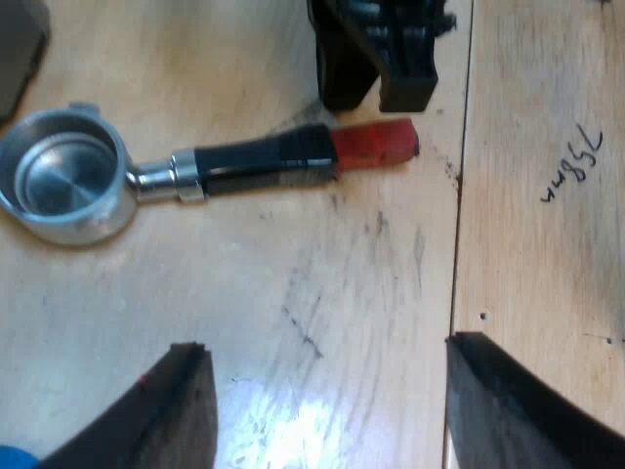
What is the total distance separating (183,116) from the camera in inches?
13.19

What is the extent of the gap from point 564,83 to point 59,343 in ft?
1.10

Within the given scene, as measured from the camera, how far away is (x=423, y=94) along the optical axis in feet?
0.79

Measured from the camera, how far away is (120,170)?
0.27 meters

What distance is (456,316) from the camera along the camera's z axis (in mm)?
308

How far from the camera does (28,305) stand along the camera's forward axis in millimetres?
280

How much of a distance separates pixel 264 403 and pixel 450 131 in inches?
7.66

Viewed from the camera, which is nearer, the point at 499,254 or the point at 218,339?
the point at 218,339

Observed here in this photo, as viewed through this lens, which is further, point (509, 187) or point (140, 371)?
point (509, 187)

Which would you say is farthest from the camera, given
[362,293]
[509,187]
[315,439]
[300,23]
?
[300,23]

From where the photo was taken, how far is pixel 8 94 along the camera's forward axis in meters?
0.30

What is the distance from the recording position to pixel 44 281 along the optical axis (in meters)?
0.29

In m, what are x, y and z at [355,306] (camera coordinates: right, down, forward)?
(0.018, 0.029, 0.302)

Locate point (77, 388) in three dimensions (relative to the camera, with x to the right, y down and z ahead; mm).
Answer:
(-109, 62, 268)

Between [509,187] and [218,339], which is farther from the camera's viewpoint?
[509,187]

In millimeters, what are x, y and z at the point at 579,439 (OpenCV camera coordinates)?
(34, 25, 78)

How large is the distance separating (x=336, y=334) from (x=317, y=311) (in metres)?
0.01

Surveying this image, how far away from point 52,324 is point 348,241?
0.492 feet

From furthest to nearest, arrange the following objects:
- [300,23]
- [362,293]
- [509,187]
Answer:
[300,23] > [509,187] > [362,293]

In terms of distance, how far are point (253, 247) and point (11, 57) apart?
15.4 cm

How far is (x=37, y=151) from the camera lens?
28.3 cm

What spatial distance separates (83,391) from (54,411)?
1.4 centimetres

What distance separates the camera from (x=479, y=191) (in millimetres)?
342
